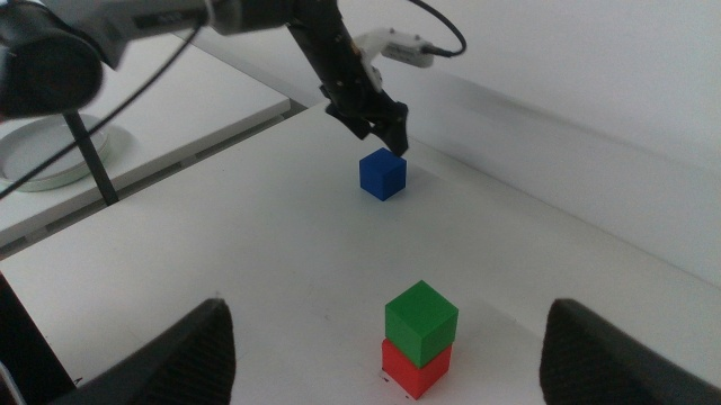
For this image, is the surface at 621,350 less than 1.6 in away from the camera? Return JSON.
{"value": false}

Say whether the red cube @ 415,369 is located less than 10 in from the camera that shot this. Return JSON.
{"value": false}

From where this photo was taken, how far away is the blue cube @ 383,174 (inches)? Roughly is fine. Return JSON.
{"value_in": 29}

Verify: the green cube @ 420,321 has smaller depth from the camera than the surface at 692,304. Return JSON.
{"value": true}

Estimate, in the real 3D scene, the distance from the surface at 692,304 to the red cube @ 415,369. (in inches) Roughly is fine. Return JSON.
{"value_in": 15}

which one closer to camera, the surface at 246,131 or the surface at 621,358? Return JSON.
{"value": "surface at 621,358"}

